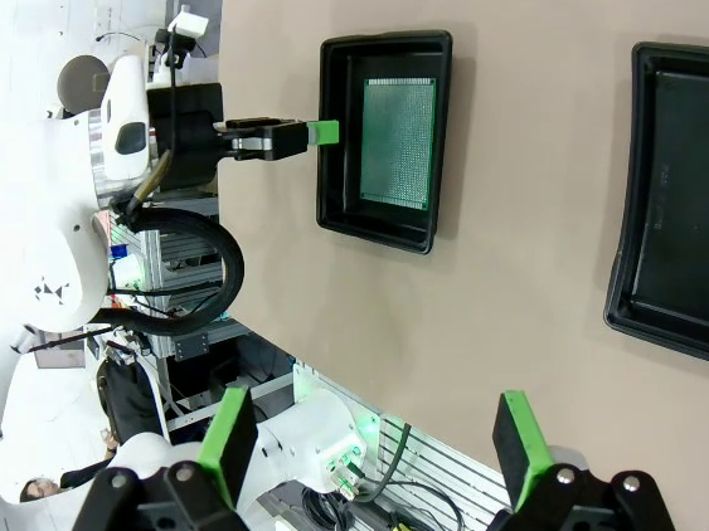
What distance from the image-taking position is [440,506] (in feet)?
2.150

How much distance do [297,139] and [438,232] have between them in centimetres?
14.9

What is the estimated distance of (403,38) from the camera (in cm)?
34.7

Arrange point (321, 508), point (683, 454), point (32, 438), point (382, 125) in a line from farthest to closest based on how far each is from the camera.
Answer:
point (32, 438)
point (321, 508)
point (382, 125)
point (683, 454)

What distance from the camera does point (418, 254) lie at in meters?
0.423

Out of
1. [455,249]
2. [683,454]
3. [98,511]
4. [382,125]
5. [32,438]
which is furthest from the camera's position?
[32,438]

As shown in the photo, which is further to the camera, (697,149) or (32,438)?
(32,438)

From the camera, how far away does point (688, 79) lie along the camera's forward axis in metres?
0.218

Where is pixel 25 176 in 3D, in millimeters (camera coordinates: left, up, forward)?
(246, 68, 269)

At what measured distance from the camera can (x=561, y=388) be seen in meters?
0.334

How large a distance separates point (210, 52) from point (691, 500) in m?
2.887

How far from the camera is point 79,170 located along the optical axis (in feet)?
0.957

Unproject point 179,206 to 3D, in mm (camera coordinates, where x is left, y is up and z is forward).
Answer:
(670, 225, 1627)

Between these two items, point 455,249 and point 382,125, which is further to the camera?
point 382,125

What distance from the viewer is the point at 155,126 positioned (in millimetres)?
321

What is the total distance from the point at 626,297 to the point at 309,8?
453 millimetres

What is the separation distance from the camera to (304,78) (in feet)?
1.634

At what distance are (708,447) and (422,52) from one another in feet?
1.323

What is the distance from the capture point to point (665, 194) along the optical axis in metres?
0.248

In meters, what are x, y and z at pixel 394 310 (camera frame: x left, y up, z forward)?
(-0.041, -0.046, 0.461)

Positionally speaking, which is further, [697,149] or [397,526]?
[397,526]

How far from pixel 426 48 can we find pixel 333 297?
299 mm

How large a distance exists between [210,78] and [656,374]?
1850 millimetres
